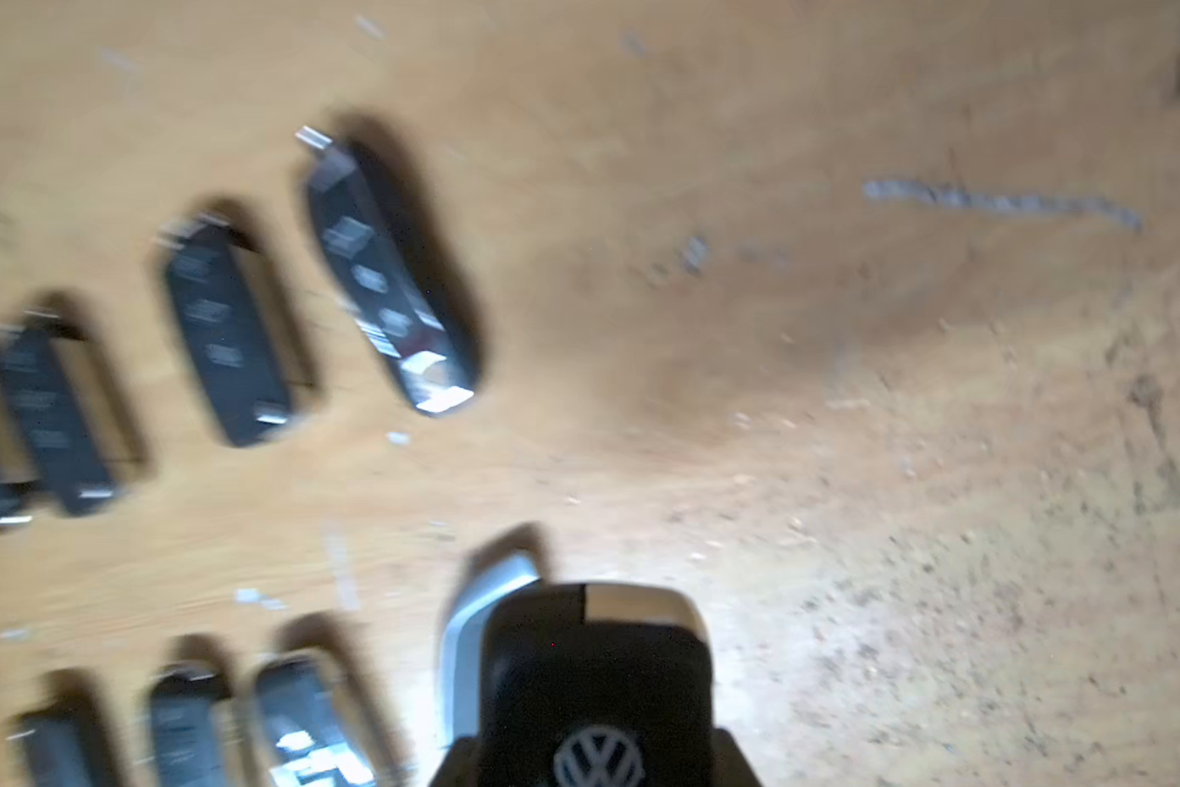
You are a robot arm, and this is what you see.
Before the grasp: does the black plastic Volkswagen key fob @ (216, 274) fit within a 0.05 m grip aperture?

Yes

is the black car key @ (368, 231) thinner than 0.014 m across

No

